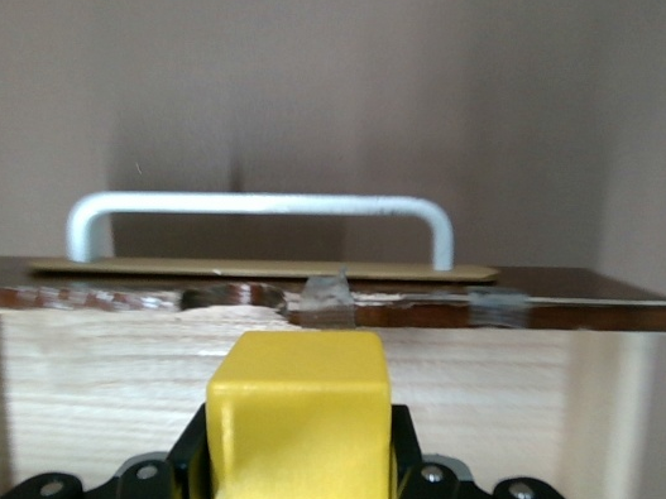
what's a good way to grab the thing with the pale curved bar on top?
grip the middle of the bar
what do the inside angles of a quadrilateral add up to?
the inside angles of a quadrilateral add up to 360 degrees.
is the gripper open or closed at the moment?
partly open, closed around something
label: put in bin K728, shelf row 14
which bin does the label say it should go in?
bin K728
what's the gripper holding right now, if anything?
it's holding a yellow block between its fingers.
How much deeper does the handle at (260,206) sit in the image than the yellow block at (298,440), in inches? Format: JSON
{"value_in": 3.1}
